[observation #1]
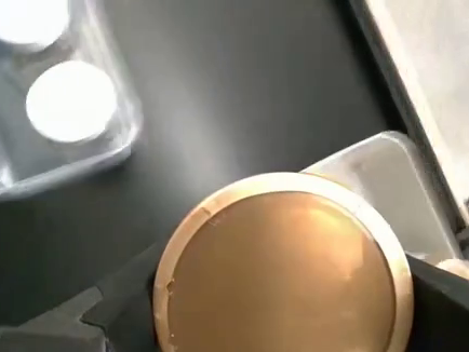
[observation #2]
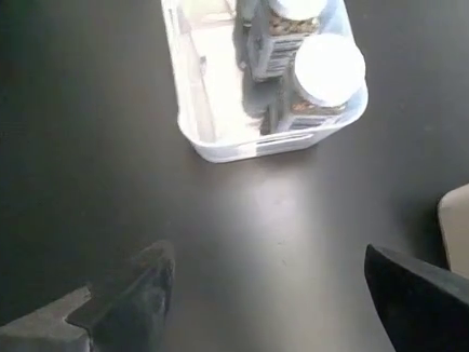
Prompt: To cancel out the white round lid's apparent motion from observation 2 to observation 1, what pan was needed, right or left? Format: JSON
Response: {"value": "left"}

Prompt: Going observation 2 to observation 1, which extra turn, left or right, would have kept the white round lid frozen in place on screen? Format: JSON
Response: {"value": "left"}

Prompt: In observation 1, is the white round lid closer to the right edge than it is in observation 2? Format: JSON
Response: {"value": "no"}

